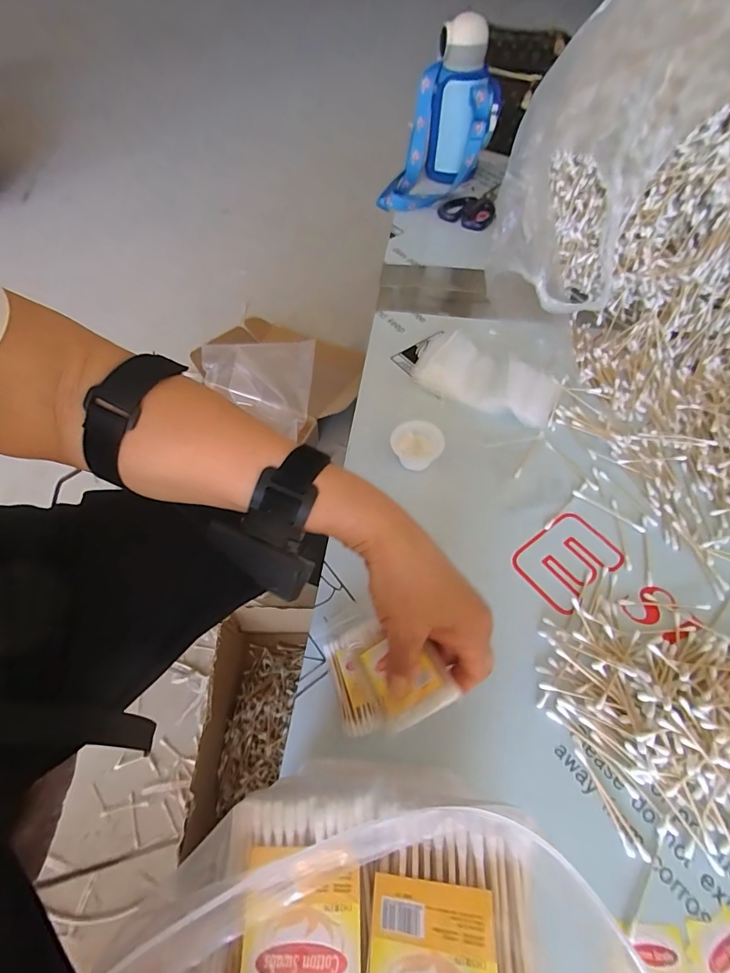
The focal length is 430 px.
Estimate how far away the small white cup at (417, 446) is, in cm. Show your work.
Edges: (389, 445), (445, 445)
Physical span ≈ 6.0 cm
Span in the image = 445 − 389 = 56 px
Depth = focal length × physical span / span in the image = 430 × 6.0 / 56 = 46.1 cm
